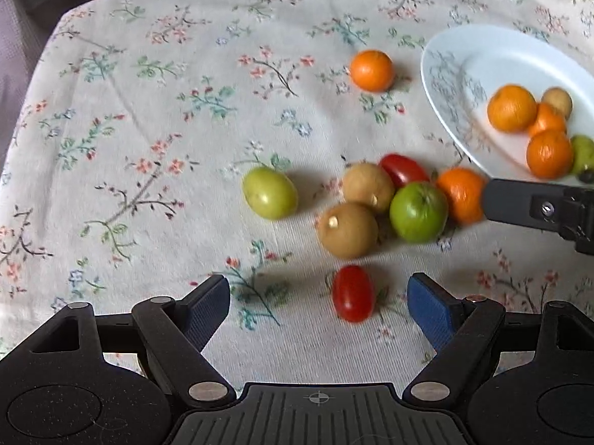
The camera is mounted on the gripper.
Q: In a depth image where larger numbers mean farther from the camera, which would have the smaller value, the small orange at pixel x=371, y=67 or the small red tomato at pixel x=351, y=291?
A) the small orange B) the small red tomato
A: B
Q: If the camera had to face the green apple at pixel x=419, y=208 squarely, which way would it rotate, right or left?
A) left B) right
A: B
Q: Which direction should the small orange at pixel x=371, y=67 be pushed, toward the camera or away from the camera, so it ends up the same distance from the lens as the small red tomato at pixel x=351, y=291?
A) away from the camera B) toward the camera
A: B
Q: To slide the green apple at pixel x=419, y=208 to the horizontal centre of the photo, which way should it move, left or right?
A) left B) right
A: A
